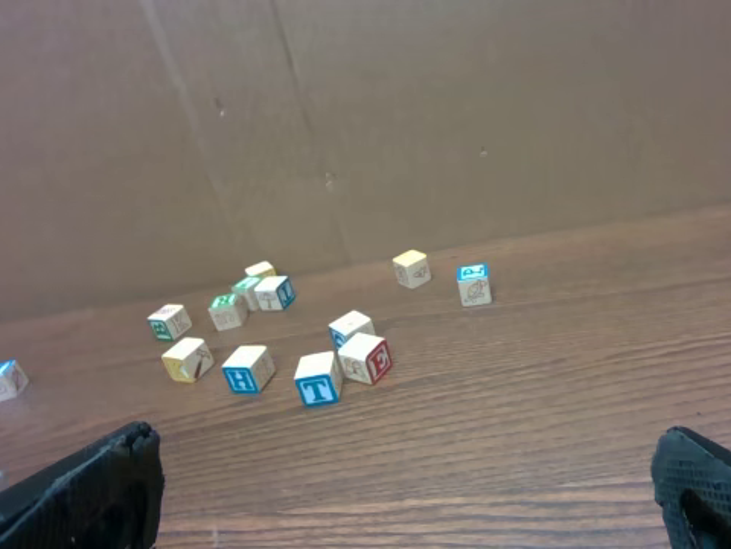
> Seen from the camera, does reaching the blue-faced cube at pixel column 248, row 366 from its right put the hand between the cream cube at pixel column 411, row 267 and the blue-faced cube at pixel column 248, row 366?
Yes
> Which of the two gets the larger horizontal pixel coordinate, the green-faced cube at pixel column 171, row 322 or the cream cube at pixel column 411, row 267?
The cream cube
